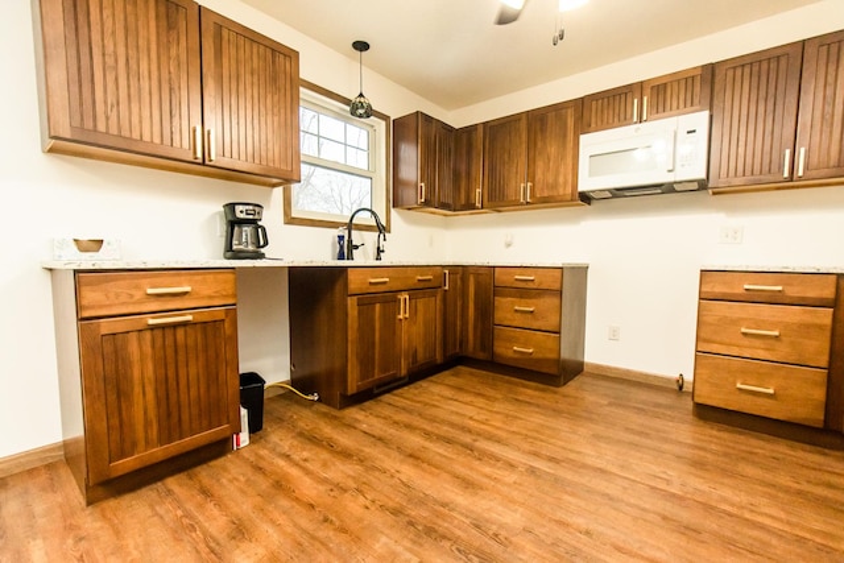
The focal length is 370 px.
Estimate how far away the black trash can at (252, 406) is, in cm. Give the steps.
Opposite edges: (252, 371), (252, 434)
Physical size ≈ 32.5 cm
Apparent size = 434 - 371 = 63 px
Distance = focal length × physical size / apparent size = 370 × 32.5 / 63 = 190.9 cm
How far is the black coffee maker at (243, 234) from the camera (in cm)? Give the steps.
Opposite edges: (245, 201), (245, 259)
Physical size ≈ 30.8 cm
Apparent size = 259 - 201 = 58 px
Distance = focal length × physical size / apparent size = 370 × 30.8 / 58 = 196.5 cm
